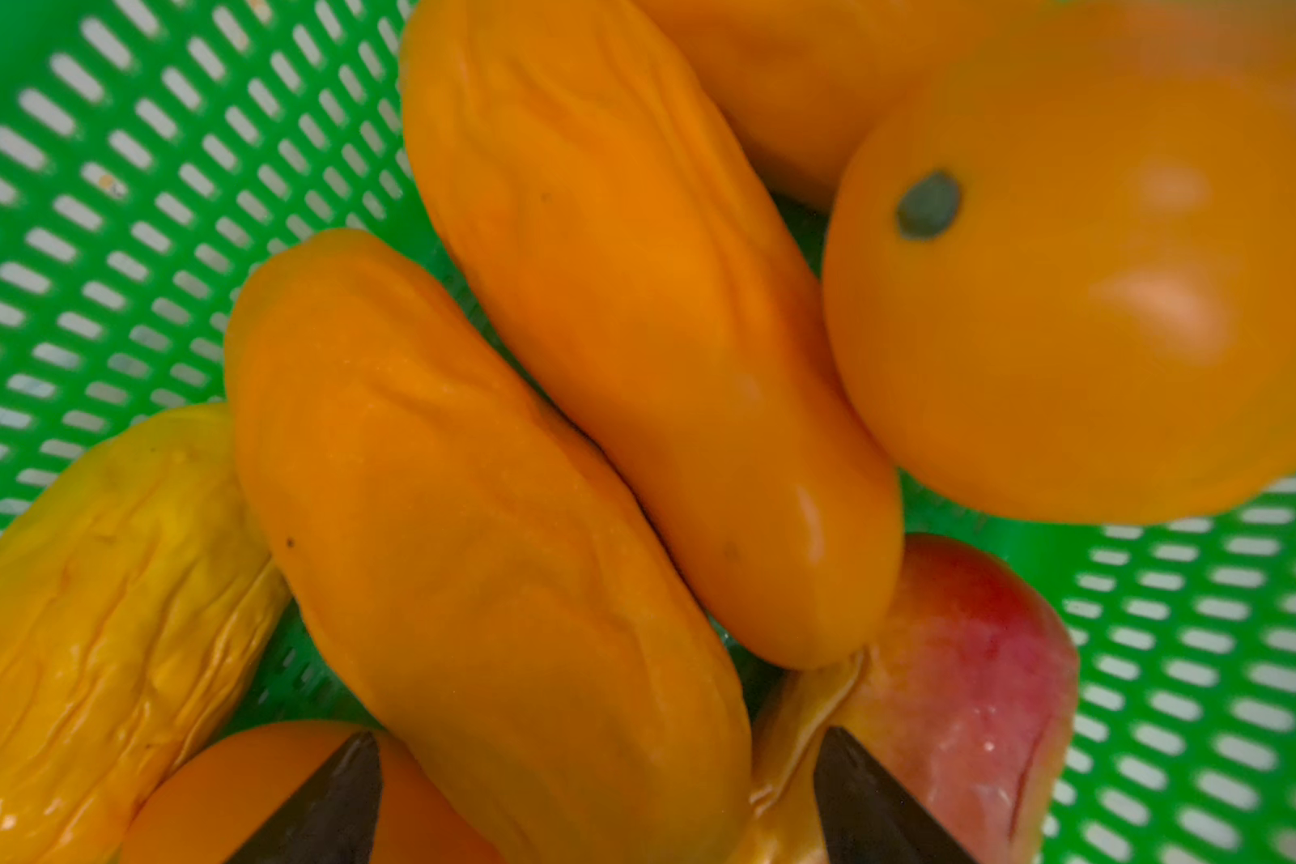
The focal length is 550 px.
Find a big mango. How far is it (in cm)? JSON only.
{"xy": [505, 618], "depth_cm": 9.2}
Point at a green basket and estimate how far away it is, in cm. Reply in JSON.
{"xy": [95, 145], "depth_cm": 9.8}
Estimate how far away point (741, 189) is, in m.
0.103
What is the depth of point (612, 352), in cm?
10.2
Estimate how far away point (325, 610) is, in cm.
9.7
